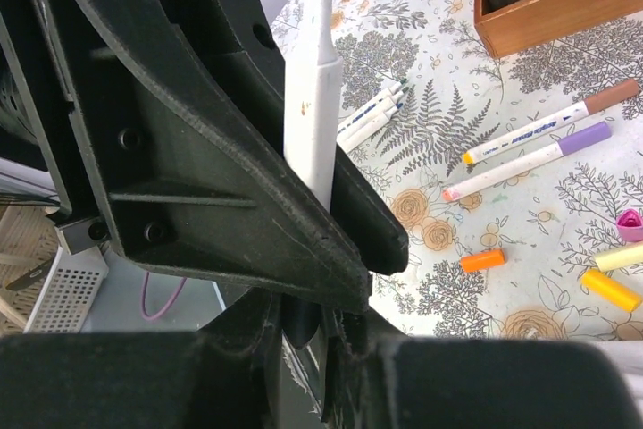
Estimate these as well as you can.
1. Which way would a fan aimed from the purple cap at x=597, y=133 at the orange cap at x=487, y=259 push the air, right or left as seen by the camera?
left
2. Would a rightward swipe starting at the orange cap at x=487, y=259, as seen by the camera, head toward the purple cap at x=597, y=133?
yes
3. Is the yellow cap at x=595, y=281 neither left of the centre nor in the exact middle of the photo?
yes
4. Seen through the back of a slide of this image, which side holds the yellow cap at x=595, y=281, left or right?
left
